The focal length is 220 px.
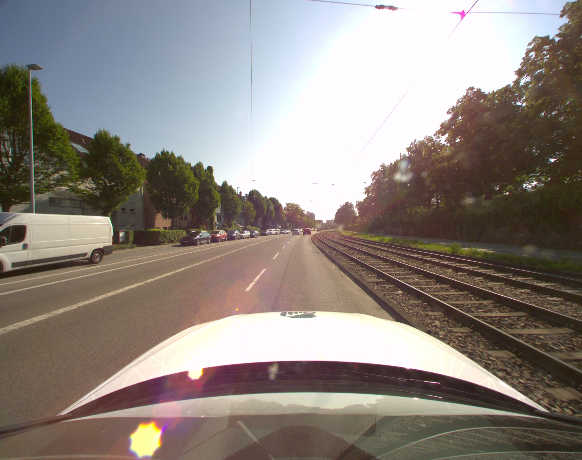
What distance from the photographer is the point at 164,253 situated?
15994 millimetres

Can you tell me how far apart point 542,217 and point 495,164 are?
12.3 m

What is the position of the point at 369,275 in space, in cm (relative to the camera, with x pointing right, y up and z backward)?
(242, -150, -710)

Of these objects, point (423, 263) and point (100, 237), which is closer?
point (423, 263)

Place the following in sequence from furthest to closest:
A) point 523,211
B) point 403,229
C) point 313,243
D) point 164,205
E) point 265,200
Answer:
point 265,200, point 403,229, point 164,205, point 313,243, point 523,211

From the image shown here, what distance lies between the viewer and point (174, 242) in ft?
81.9

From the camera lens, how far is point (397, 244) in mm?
17969

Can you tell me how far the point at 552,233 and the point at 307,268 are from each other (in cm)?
1395

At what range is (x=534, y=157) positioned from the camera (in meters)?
16.9

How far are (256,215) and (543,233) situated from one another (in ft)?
181

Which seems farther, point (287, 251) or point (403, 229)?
point (403, 229)

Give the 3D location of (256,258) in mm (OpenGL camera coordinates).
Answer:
(-1990, -1527, -11339)

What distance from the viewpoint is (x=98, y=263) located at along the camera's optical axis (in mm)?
11565

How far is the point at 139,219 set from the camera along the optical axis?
91.3ft

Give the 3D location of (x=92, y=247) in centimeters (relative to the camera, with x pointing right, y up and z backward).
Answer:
(-1038, -95, -1117)

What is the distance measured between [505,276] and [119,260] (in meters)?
17.3

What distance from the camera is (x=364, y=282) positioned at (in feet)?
18.8

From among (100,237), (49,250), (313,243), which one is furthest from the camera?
(313,243)

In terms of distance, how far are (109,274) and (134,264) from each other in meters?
2.45

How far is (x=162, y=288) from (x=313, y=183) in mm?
17427

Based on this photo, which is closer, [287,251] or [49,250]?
[49,250]

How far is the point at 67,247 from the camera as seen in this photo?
9938mm

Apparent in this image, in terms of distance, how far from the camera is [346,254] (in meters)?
12.4
